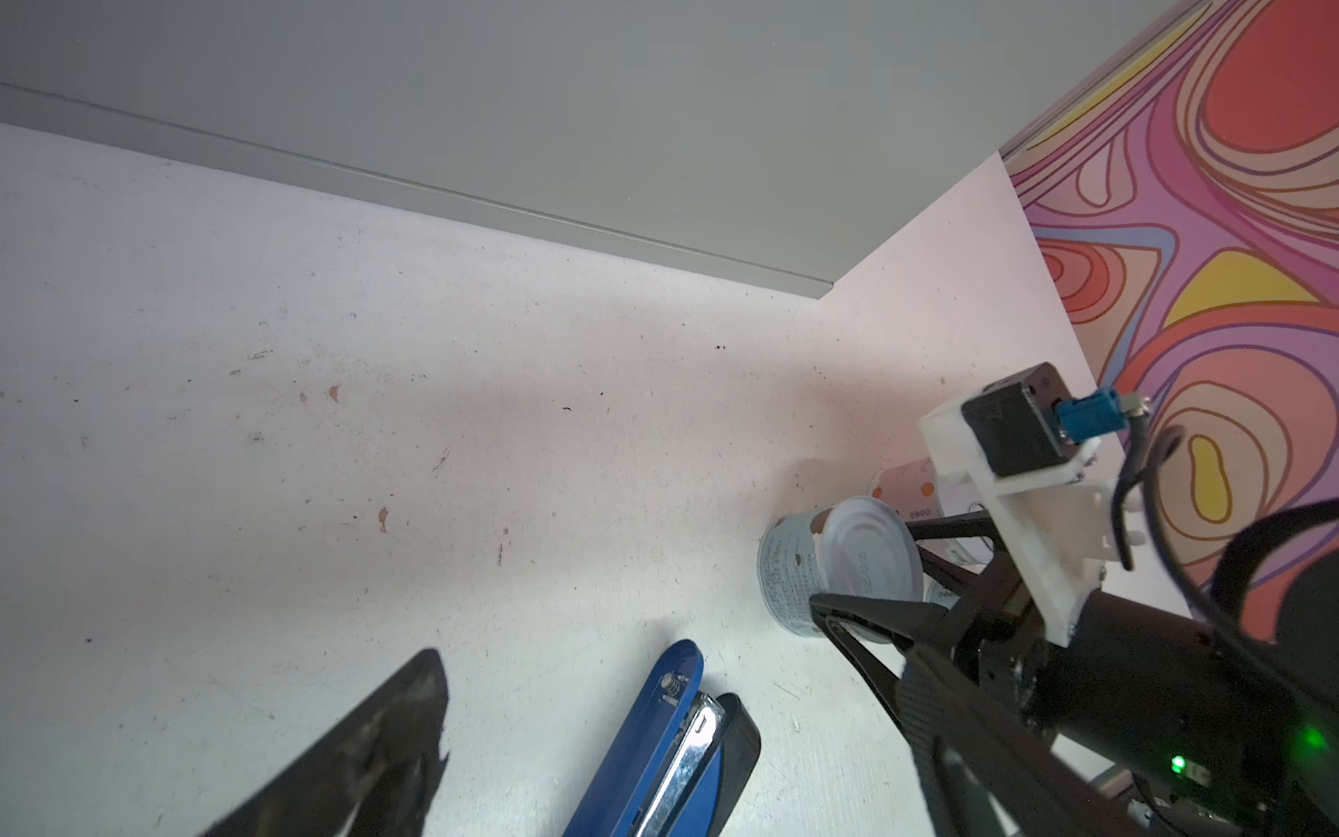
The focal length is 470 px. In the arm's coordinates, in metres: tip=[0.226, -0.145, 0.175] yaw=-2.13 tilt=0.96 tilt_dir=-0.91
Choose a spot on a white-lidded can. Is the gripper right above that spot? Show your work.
White-lidded can: pixel (848, 559)
Going straight down, the gripper lands at: (519, 649)
Error right in the picture: about 0.161 m
Error up in the picture: about 0.041 m
Picture right, in the arm's axes = (cos(yaw), sin(yaw)) = (cos(-2.13), sin(-2.13)) = (-0.531, -0.848)
Picture up, in the arm's axes = (-sin(yaw), cos(yaw)) = (0.848, -0.531)
Move = error right * picture right + error up * picture up = 0.161 * (-0.531, -0.848) + 0.041 * (0.848, -0.531) = (-0.051, -0.158) m
New position = tip + move = (0.226, -0.145) + (-0.051, -0.158) = (0.175, -0.303) m
Length of the move = sqrt((-0.051)^2 + (-0.158)^2) = 0.166 m
Lined up (within 0.02 m)? 0.166 >= 0.02, so no
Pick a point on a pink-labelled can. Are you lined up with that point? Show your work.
Pink-labelled can: pixel (905, 482)
Going straight down, the gripper lands at: (519, 649)
Error right in the picture: about 0.252 m
Error up in the picture: about 0.097 m
Picture right, in the arm's axes = (cos(yaw), sin(yaw)) = (cos(-2.13), sin(-2.13)) = (-0.531, -0.848)
Picture up, in the arm's axes = (-sin(yaw), cos(yaw)) = (0.848, -0.531)
Move = error right * picture right + error up * picture up = 0.252 * (-0.531, -0.848) + 0.097 * (0.848, -0.531) = (-0.052, -0.265) m
New position = tip + move = (0.226, -0.145) + (-0.052, -0.265) = (0.174, -0.410) m
Length of the move = sqrt((-0.052)^2 + (-0.265)^2) = 0.270 m
Lined up (within 0.02 m)? 0.270 >= 0.02, so no
